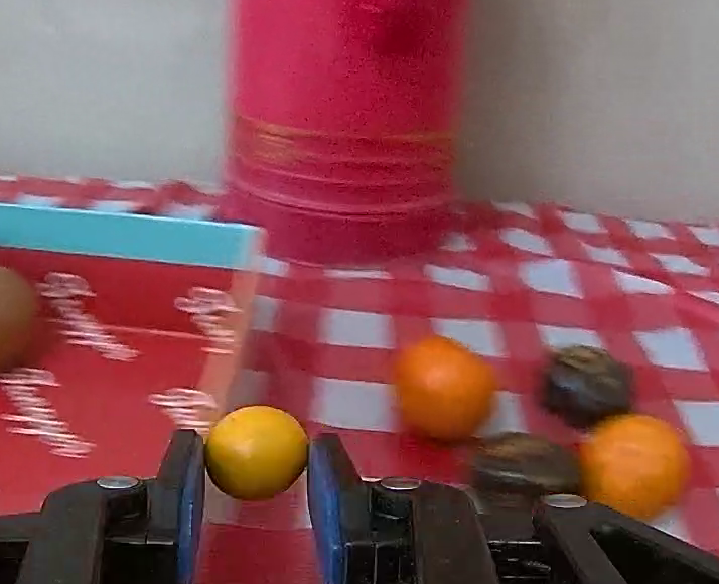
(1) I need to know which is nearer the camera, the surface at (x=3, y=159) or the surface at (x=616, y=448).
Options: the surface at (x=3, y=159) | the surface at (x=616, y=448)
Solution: the surface at (x=616, y=448)
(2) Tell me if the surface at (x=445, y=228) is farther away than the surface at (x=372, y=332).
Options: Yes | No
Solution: Yes
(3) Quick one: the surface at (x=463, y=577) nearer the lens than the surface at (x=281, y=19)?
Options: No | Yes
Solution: Yes
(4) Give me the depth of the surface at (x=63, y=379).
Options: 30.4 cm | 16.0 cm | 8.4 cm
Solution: 30.4 cm
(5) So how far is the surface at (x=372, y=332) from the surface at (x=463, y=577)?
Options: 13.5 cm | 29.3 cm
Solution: 29.3 cm
